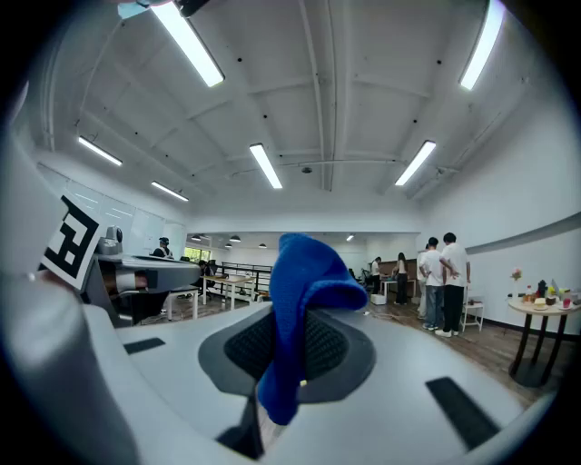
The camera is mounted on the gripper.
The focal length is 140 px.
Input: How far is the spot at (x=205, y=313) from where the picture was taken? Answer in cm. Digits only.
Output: 242.7
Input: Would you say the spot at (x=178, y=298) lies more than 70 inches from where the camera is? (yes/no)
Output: yes
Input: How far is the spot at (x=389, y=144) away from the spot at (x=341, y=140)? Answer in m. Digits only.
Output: 1.051
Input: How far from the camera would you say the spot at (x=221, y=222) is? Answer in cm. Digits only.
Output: 440.9
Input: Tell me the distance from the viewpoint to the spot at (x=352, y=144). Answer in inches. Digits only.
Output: 93.1
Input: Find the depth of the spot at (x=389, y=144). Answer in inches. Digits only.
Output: 83.7
